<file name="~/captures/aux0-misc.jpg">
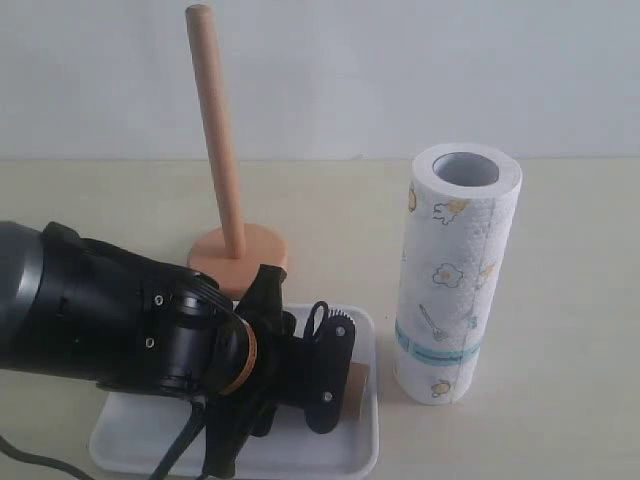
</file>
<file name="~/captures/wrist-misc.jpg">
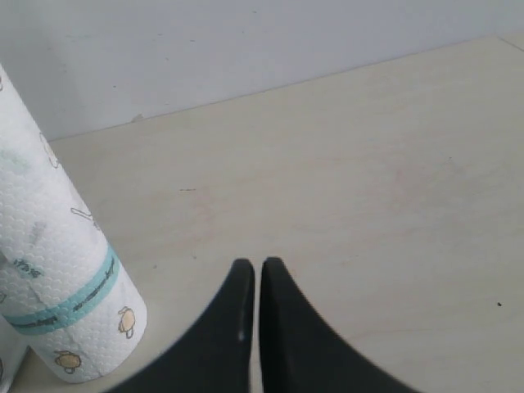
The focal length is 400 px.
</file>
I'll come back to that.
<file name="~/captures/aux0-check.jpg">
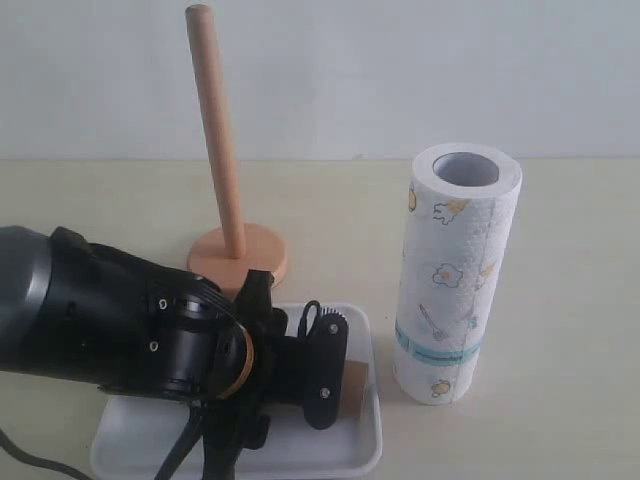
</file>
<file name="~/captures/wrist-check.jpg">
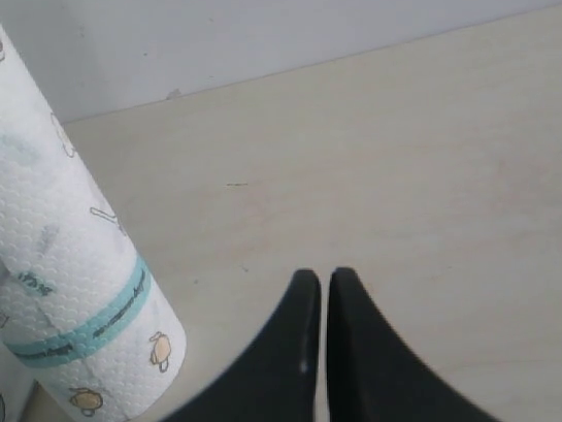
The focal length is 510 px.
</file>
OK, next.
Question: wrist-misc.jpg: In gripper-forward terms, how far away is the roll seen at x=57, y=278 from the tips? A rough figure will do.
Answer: 5 in.

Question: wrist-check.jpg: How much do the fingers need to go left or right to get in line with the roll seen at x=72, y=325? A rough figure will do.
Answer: 5 in left.

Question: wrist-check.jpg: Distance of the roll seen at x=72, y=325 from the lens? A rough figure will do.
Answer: 10 in.

